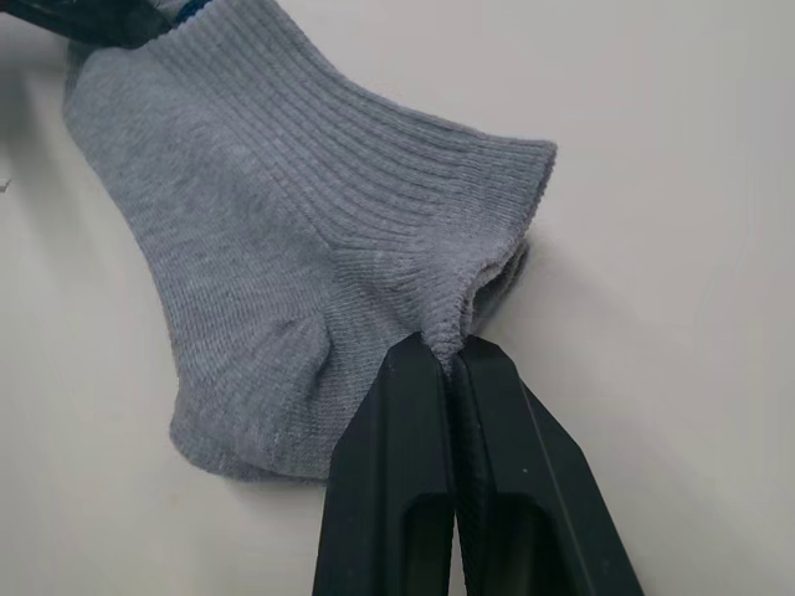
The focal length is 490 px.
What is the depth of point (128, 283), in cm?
14.7
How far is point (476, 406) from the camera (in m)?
0.069
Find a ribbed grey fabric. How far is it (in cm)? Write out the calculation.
Pixel: (316, 220)
Endpoints: (175, 408), (344, 77)
Size in the image = sqrt((344 - 175)^2 + (408 - 77)^2) = 372 px
Physical size: about 9.6 cm
Distance from the camera = focal length * physical size / size in the image = 490 * 9.6 / 372 = 12.6 cm
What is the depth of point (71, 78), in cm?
16.8
